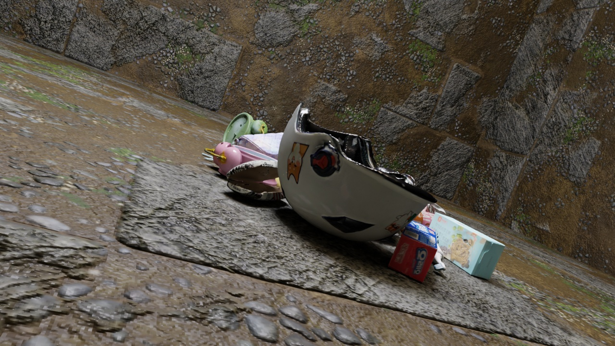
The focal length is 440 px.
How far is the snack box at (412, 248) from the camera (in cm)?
71.9
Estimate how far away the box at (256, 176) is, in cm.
75.0
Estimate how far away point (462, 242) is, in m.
0.875
